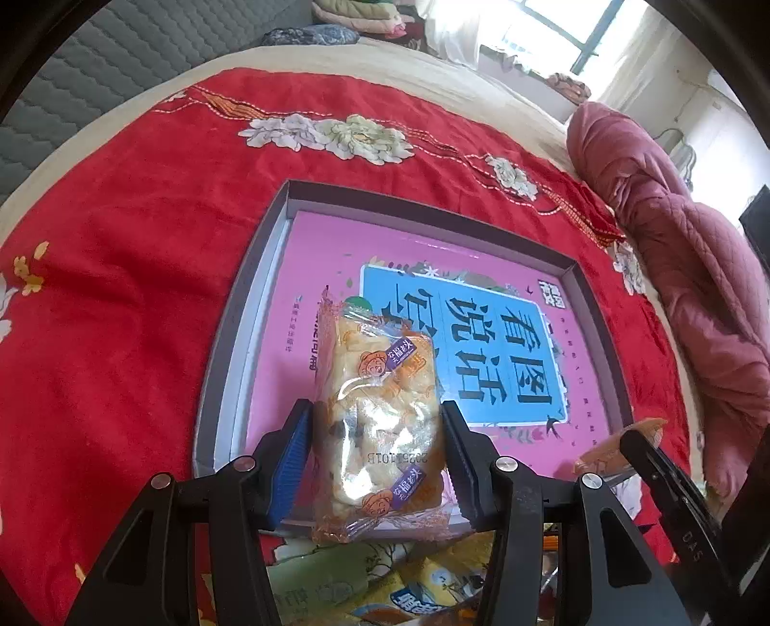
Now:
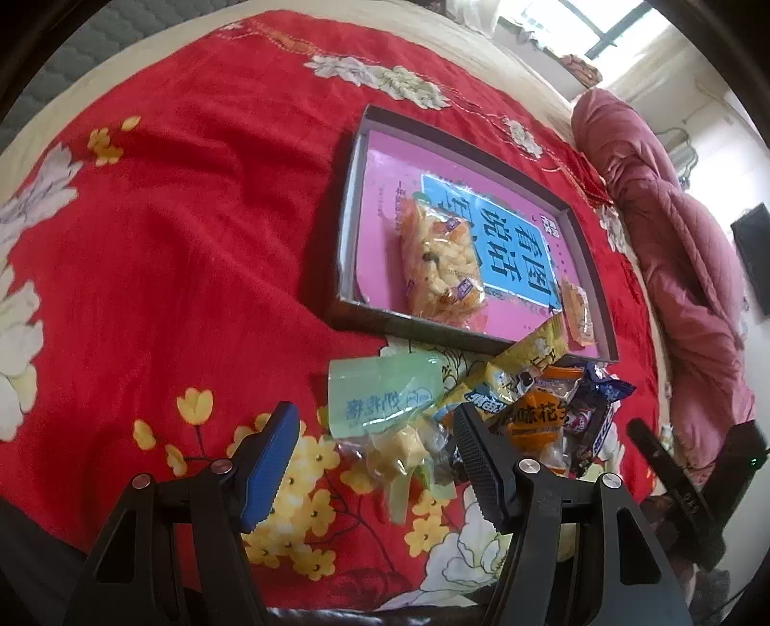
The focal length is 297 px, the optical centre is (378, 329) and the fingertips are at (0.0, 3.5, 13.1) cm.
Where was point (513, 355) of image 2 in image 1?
[458, 556]
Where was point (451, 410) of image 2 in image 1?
[372, 610]
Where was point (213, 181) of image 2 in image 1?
[112, 317]
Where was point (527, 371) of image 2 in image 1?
[478, 575]
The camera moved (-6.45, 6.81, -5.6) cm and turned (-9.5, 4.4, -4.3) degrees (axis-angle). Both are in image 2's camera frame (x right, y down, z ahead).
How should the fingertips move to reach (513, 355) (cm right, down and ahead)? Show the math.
Same point in image 1: (458, 556)
Lens distortion: too large to triangulate
Depth ≈ 17.3 cm
Right of the camera ≈ 8.5 cm
Down from the camera ≈ 1.6 cm
From the fingertips = (right, down, depth) - fingertips = (8.5, 1.6, 17.3) - (0.0, 3.5, 13.1) = (8.5, -1.9, 4.2) cm
Between the fingers? no
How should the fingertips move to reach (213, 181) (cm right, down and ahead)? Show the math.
Same point in image 1: (112, 317)
Lens distortion: too large to triangulate
Depth ≈ 17.8 cm
Right of the camera ≈ -12.4 cm
Down from the camera ≈ -11.2 cm
From the fingertips = (right, down, depth) - fingertips = (-12.4, -11.2, 17.8) - (0.0, 3.5, 13.1) = (-12.4, -14.7, 4.7) cm
Between the fingers? no
